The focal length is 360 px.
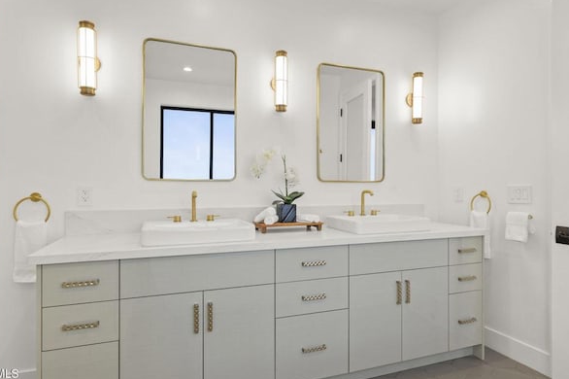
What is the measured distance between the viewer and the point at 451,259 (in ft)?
7.56

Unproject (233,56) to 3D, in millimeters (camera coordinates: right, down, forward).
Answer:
(-340, -882, 2390)

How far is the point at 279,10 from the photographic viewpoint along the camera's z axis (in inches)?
98.3

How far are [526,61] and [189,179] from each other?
90.7 inches

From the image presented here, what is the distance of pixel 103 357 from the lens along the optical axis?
1.61 meters

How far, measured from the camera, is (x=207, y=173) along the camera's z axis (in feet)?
7.67

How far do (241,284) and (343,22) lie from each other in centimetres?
204

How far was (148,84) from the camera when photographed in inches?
87.0

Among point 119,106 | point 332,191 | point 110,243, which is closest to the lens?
point 110,243

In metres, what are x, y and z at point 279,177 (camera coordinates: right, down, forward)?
(-0.04, -0.09, 2.52)

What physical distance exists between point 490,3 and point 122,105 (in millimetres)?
2620

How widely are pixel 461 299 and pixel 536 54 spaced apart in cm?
163

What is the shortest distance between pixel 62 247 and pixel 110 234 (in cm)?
40

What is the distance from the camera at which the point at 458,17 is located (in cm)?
281

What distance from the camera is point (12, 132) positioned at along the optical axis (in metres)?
1.98

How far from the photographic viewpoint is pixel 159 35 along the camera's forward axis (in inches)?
87.7

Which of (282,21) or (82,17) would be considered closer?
(82,17)

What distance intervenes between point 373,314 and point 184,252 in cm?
114

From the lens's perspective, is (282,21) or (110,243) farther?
(282,21)

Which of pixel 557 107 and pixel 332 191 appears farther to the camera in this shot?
pixel 332 191

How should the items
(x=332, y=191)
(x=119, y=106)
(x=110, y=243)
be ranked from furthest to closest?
(x=332, y=191)
(x=119, y=106)
(x=110, y=243)

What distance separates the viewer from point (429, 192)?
9.75 ft

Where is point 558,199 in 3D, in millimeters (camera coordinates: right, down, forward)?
(1554, 57, 2030)
